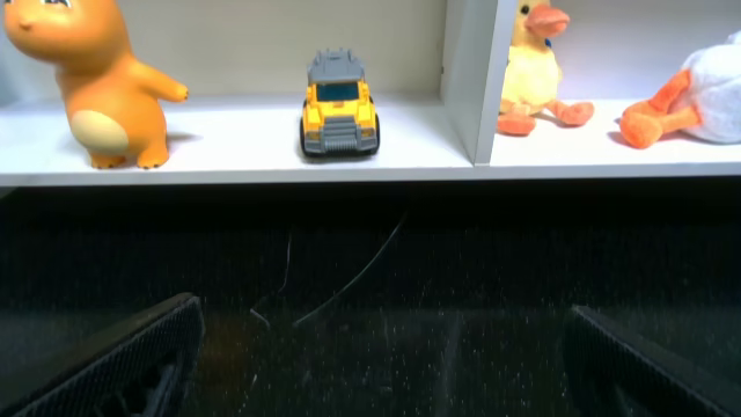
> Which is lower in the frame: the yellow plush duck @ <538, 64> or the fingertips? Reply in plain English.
In the frame, the fingertips appear lower than the yellow plush duck @ <538, 64>.
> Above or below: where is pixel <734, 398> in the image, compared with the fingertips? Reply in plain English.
In the image, pixel <734, 398> is below the fingertips.
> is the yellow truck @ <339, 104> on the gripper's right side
no
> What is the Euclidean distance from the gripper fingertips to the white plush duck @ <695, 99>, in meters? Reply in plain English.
The white plush duck @ <695, 99> sits 0.356 m from the gripper's fingertips.
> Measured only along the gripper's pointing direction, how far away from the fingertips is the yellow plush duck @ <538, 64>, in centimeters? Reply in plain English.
Along the tool axis, the yellow plush duck @ <538, 64> sits beyond the tool tip by 29.5 cm.
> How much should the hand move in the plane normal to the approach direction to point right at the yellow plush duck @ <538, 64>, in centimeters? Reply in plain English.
To line the gripper up with the yellow plush duck @ <538, 64> in its own frame, it should move 13.9 cm to the right and 4.1 cm up.
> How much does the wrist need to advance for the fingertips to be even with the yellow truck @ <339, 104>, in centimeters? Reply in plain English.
Measured along the approach axis, the fingertips are short of the yellow truck @ <339, 104> by 21.8 cm.
